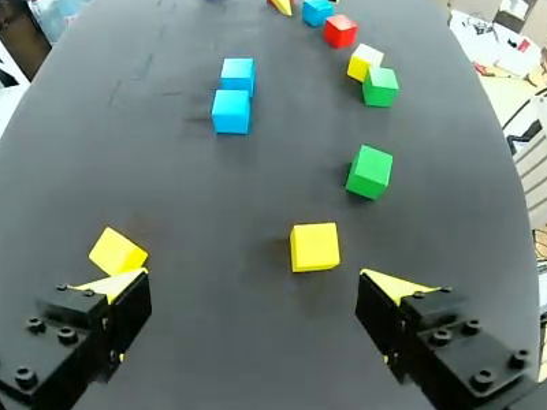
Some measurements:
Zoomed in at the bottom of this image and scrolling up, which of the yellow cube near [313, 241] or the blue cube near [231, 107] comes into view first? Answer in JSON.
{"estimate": "the yellow cube"}
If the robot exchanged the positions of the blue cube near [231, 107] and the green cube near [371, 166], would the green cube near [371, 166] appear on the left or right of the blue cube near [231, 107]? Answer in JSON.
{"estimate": "left"}
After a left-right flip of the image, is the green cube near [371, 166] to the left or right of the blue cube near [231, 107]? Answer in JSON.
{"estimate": "left"}
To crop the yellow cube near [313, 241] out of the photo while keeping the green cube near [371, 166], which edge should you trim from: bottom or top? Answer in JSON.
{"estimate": "bottom"}
